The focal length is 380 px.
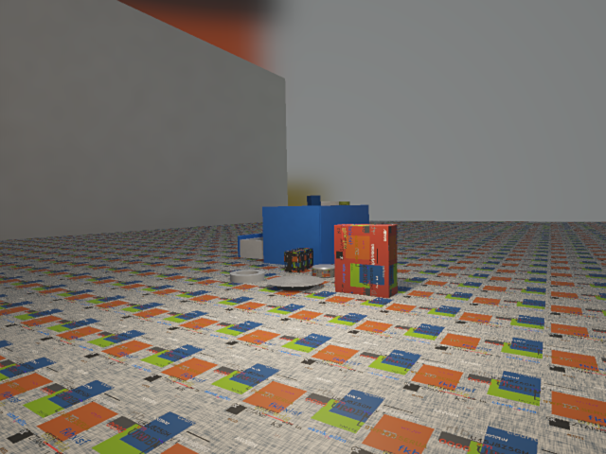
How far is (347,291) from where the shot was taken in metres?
1.041

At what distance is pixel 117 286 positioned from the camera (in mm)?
1203

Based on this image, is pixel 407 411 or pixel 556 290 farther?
pixel 556 290

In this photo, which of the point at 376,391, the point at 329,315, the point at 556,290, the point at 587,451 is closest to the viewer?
the point at 587,451

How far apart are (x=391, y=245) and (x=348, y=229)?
12.1 centimetres

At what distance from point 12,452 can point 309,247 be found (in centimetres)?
118.3

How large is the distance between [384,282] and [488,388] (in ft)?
1.615

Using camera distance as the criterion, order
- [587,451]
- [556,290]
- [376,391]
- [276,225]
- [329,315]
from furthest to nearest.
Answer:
[276,225]
[556,290]
[329,315]
[376,391]
[587,451]

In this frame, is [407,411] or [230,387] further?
[230,387]

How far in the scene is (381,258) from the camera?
38.70 inches

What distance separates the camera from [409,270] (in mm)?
1399

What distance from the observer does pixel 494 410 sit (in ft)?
1.449

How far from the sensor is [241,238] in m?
1.747

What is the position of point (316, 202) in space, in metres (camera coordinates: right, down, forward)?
(0.063, -0.111, 1.743)

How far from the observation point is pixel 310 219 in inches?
59.11

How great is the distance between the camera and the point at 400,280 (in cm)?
120.9

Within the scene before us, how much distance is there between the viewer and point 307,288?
1084 millimetres

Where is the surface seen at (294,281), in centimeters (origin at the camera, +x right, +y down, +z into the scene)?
(-2.8, 17.1, 119.1)

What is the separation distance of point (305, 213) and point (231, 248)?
893mm

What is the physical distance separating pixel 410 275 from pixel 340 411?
35.55 inches

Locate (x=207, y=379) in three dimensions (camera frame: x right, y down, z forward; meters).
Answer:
(-0.134, 0.215, 0.534)

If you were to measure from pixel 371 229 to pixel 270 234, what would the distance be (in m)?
0.696

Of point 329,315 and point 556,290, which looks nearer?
point 329,315
